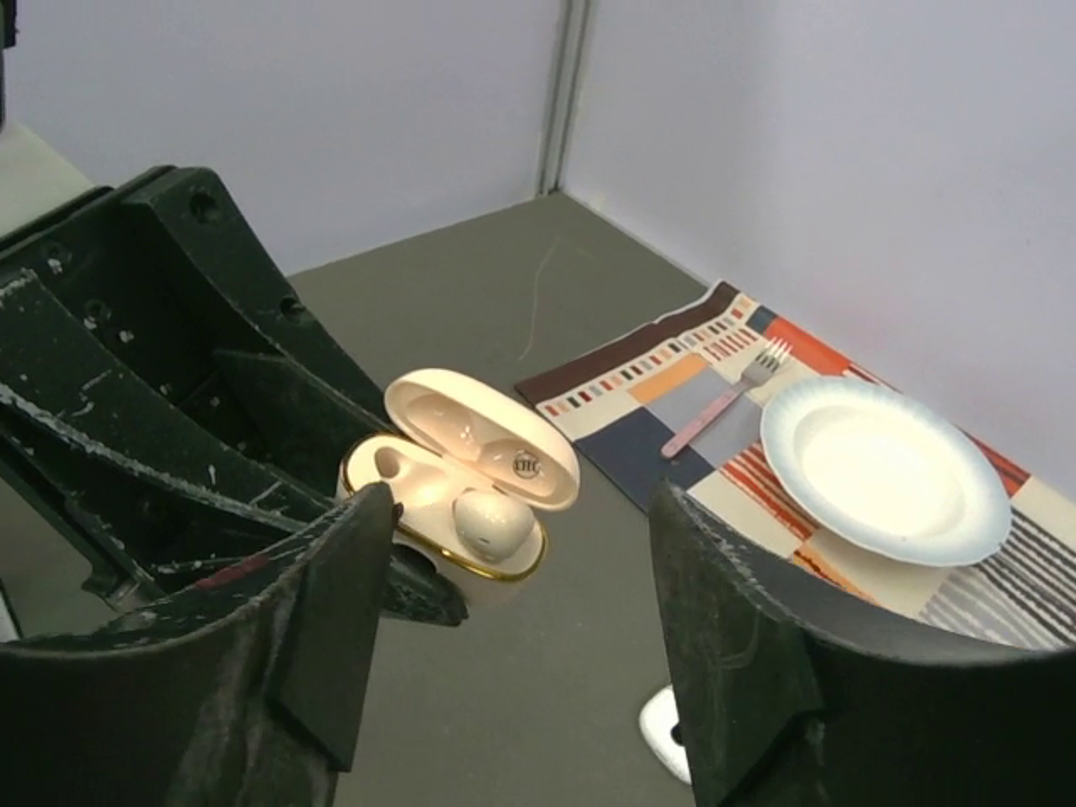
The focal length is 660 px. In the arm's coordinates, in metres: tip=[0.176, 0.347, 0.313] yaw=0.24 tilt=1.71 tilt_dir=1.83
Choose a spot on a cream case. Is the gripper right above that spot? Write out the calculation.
Cream case: at (476, 441)
Spot straight below the gripper: (518, 512)
Gap right in the picture ~ -0.011 m
Gap up in the picture ~ 0.021 m
Picture right, in the arm's axes = (cos(yaw), sin(yaw)) = (cos(0.24), sin(0.24)) = (0.971, 0.238)
Picture up, in the arm's axes = (-sin(yaw), cos(yaw)) = (-0.238, 0.971)
Move = gap right * picture right + gap up * picture up = -0.011 * (0.971, 0.238) + 0.021 * (-0.238, 0.971) = (-0.016, 0.018) m
Goal = tip + move = (0.176, 0.347) + (-0.016, 0.018) = (0.160, 0.365) m
Distance to move = sqrt((-0.016)**2 + 0.018**2) = 0.024 m
Lined up (within 0.02 m)? 0.024 >= 0.02, so no
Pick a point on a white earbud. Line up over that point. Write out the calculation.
White earbud: at (495, 522)
Spot straight below the gripper: (518, 512)
Gap right in the picture ~ -0.005 m
Gap up in the picture ~ -0.004 m
Picture right, in the arm's axes = (cos(yaw), sin(yaw)) = (cos(0.24), sin(0.24)) = (0.971, 0.238)
Picture up, in the arm's axes = (-sin(yaw), cos(yaw)) = (-0.238, 0.971)
Move = gap right * picture right + gap up * picture up = -0.005 * (0.971, 0.238) + (-0.004) * (-0.238, 0.971) = (-0.004, -0.005) m
Goal = tip + move = (0.176, 0.347) + (-0.004, -0.005) = (0.172, 0.342) m
Distance to move = sqrt((-0.004)**2 + (-0.005)**2) = 0.006 m
Lined up before moving (within 0.02 m)? 0.006 < 0.02, so yes
